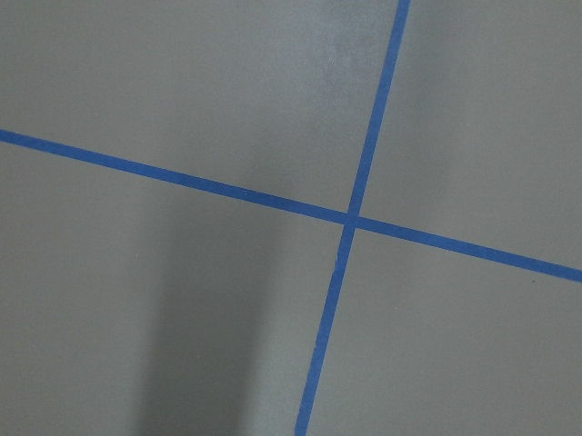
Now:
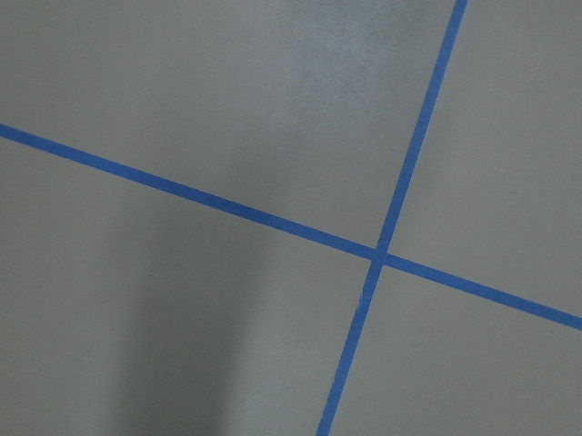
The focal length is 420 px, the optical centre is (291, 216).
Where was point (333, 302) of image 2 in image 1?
[309, 268]
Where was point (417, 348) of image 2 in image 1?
[396, 307]
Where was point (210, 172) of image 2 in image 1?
[180, 151]
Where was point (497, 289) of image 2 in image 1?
[473, 243]
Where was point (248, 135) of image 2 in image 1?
[214, 113]
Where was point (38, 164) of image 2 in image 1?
[18, 159]
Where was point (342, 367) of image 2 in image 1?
[323, 331]
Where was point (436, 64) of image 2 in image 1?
[393, 26]
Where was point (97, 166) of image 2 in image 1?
[73, 155]
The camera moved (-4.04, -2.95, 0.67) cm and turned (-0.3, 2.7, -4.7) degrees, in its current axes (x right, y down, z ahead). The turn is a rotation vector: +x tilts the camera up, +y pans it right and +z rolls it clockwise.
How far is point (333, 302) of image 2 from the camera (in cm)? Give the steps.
Match in image 1: (309, 268)
Lens distortion: small
Corrected for the turn = (309, 268) rotated by (0.3, -2.7, 4.7) degrees = (285, 266)
Shift in x = 285 - 333 = -48 px
Pixels from centre = 285 - 291 = -6 px
Depth = (focal length * move right - pixels from centre * move ahead) / shift = (420 * (-4.04) - (-6) * 0.67) / (-48) = (-1696.8 - (-4.02)) / (-48) = -1692.78 / (-48) = 35.3 cm
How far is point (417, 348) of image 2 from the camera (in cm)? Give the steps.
Match in image 1: (396, 307)
Lens distortion: small
Corrected for the turn = (396, 307) rotated by (0.3, -2.7, 4.7) degrees = (368, 311)
Shift in x = 368 - 417 = -49 px
Pixels from centre = 368 - 291 = 77 px
Depth = (focal length * move right - pixels from centre * move ahead) / shift = (420 * (-4.04) - 77 * 0.67) / (-49) = (-1696.8 - 51.59) / (-49) = -1748.39 / (-49) = 35.7 cm
